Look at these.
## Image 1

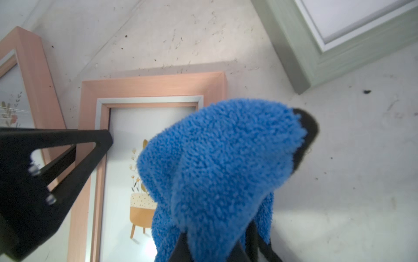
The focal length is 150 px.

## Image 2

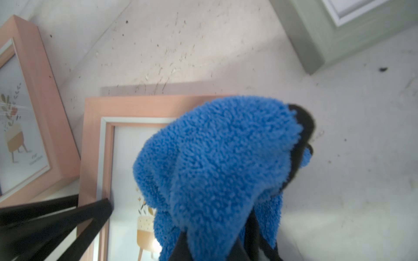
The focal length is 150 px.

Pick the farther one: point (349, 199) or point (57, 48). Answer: point (57, 48)
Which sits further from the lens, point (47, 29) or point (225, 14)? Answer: point (47, 29)
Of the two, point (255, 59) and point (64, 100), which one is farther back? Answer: point (64, 100)
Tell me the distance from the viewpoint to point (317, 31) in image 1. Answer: approximately 0.105m
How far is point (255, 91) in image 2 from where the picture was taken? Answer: approximately 0.121m
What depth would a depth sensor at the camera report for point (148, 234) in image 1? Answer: approximately 0.143m
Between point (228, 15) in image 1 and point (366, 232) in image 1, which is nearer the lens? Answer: point (366, 232) in image 1
